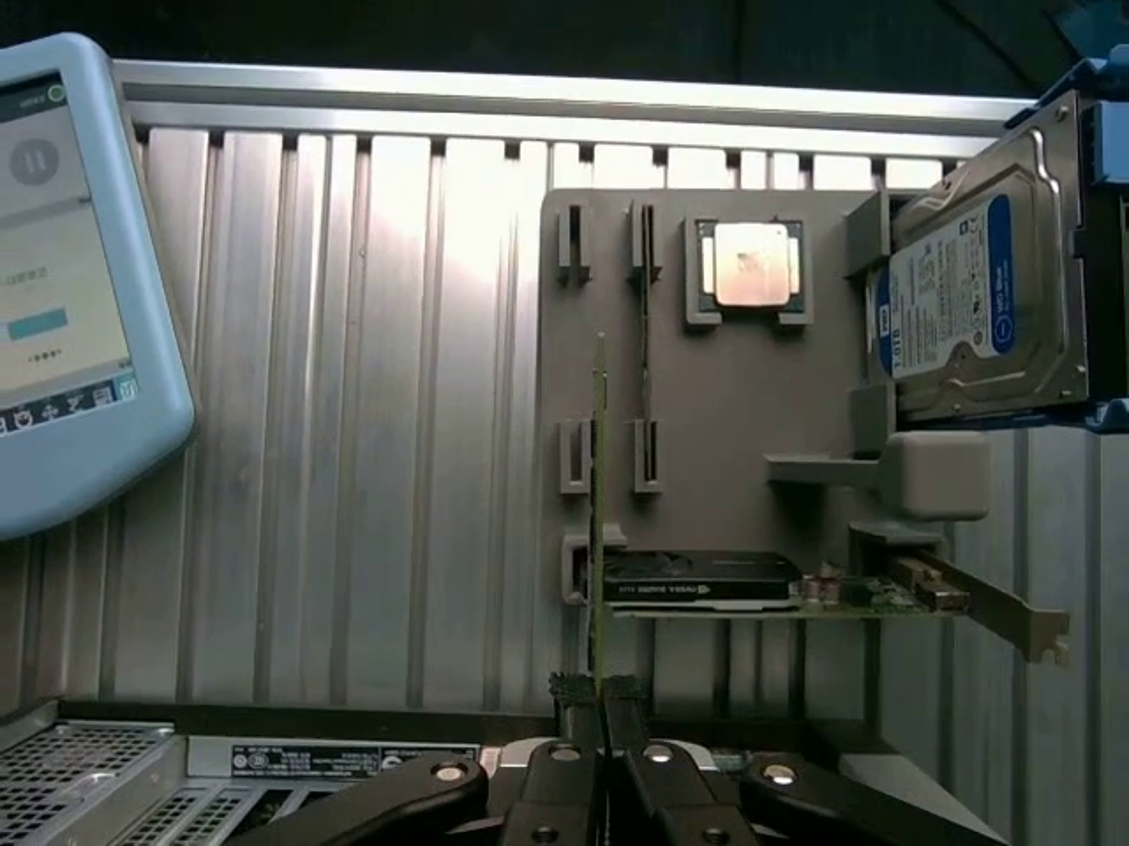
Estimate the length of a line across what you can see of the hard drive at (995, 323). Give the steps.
Actual size: about 10.2 cm
Opposite edges: (985, 150), (1001, 417)
Size in the image = sqrt((1001 - 985)^2 + (417 - 150)^2) = 267 px
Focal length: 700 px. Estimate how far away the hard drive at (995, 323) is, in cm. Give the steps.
Depth = focal length * actual size / size in the image = 700 * 10.2 / 267 = 26.7 cm
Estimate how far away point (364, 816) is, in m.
0.087
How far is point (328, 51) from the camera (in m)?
1.237
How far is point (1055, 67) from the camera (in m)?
1.297
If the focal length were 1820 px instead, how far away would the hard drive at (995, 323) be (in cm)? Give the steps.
Depth = focal length * actual size / size in the image = 1820 * 10.2 / 267 = 69.5 cm
